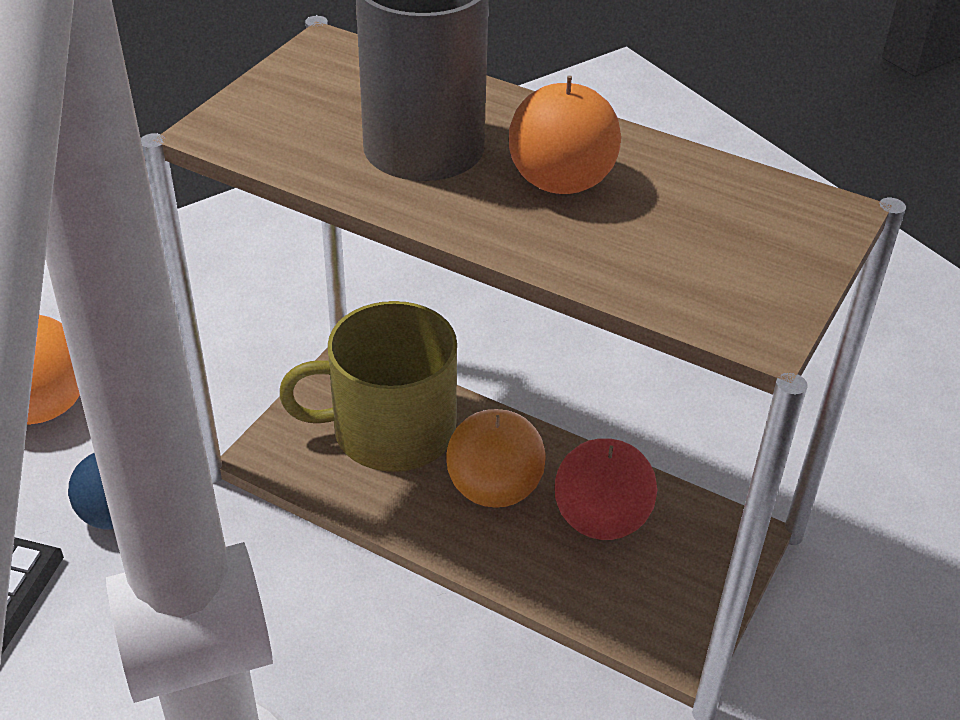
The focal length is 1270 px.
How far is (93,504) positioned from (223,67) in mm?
2444

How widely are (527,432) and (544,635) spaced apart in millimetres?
136

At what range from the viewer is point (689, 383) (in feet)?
3.30

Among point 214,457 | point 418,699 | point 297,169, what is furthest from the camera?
point 214,457

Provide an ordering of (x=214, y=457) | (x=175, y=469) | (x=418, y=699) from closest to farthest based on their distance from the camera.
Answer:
(x=175, y=469)
(x=418, y=699)
(x=214, y=457)

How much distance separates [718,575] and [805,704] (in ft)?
0.33

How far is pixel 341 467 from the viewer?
3.015 feet

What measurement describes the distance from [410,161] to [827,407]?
308mm

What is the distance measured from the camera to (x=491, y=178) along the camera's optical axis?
2.321 feet

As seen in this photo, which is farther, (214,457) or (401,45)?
(214,457)

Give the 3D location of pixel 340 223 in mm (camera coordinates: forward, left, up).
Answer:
(688, 75, 74)

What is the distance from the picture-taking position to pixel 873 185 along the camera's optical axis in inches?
111.24

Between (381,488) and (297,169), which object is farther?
(381,488)

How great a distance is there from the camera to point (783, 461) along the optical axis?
623mm

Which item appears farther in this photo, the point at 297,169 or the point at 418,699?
the point at 418,699

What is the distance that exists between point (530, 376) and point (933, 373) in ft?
1.06

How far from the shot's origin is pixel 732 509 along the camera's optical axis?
0.90m

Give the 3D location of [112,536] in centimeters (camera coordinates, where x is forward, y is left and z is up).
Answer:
(88.3, 25.5, -12.2)

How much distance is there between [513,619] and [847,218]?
0.34 metres

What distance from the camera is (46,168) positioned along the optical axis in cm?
41.1

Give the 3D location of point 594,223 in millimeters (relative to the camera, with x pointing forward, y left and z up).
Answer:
(680, -61, 73)

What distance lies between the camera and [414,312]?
3.037 ft

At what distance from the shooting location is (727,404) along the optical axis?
0.99 metres
